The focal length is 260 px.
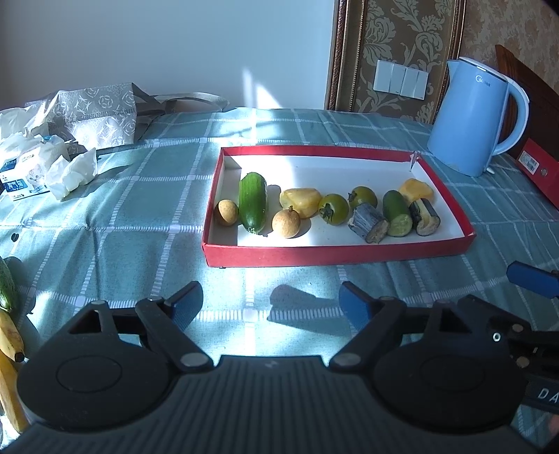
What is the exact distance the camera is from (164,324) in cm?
7.6

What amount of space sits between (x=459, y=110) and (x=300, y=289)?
45.8cm

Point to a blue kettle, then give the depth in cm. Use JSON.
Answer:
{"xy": [471, 118], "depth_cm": 35.9}

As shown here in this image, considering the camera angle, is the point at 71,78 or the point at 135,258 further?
the point at 71,78

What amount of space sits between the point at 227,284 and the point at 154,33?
68.4cm

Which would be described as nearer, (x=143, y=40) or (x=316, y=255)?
(x=316, y=255)

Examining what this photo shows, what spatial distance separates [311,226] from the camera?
288 millimetres

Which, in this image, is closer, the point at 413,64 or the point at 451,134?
the point at 451,134

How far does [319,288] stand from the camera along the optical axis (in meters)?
0.235

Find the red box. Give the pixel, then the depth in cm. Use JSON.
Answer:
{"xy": [335, 254], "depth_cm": 23.7}

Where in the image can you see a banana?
[11,335]

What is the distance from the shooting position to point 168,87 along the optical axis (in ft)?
2.068

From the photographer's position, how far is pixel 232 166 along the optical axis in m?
0.369

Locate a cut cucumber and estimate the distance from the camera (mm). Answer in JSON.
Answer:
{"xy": [396, 213], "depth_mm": 266}

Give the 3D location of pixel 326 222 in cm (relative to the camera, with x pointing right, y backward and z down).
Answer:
(6.1, -28.3, 0.1)

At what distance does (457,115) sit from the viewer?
37.9cm

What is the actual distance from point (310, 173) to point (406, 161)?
16.9cm

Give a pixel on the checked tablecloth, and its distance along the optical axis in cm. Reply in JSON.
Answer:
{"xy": [139, 217], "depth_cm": 29.1}

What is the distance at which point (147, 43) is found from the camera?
1.735 feet

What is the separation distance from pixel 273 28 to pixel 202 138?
39.3cm

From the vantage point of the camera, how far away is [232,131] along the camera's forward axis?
46.2 cm

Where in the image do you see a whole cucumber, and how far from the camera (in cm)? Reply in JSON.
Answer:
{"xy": [252, 202], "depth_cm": 27.1}

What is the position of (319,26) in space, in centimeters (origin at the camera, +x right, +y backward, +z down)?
(12.5, -52.8, -50.3)
